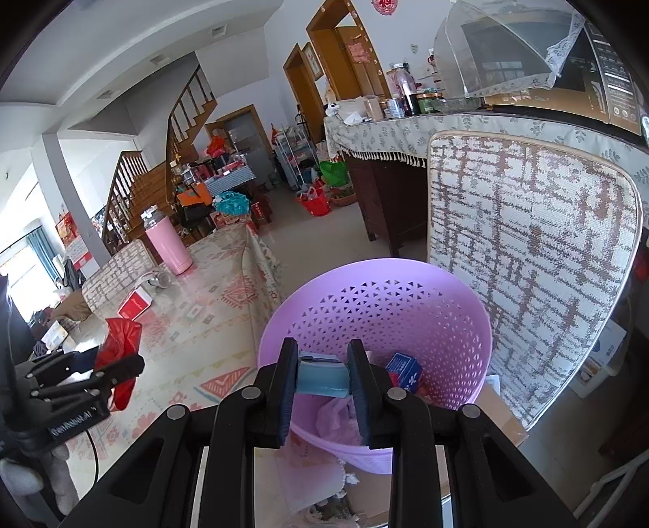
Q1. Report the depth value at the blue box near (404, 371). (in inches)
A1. Estimated at 13 in.

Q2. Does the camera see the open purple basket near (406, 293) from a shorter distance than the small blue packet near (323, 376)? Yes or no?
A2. No.

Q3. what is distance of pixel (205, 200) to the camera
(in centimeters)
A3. Roughly 262 cm from the viewpoint.

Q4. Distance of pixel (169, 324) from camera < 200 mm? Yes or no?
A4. No.

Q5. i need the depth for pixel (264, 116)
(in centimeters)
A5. The depth is 409 cm.

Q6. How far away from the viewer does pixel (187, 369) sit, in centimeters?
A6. The camera is 27 cm from pixel (187, 369).

